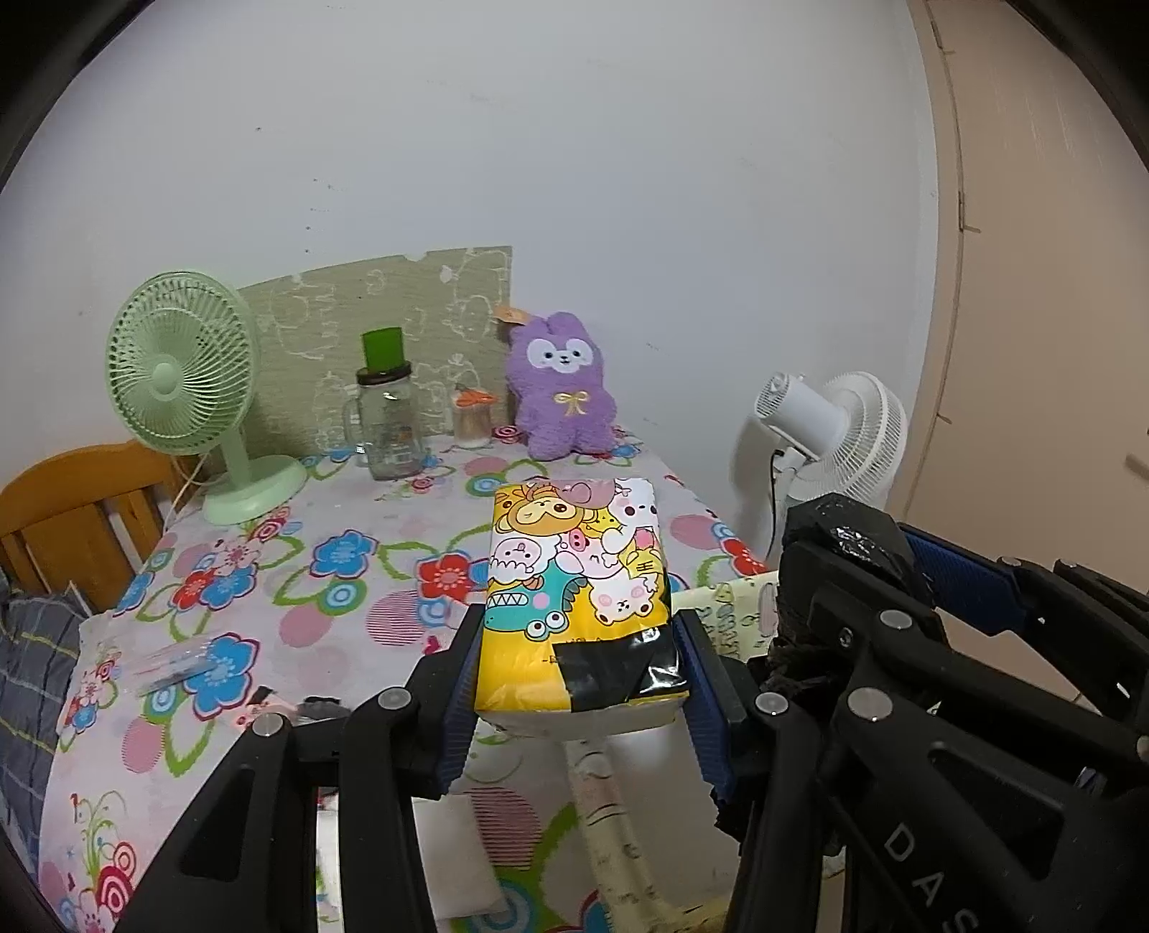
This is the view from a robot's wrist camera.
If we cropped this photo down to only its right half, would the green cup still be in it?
no
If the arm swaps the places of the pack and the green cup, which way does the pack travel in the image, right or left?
left
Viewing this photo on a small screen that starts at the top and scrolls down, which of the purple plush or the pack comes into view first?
the purple plush
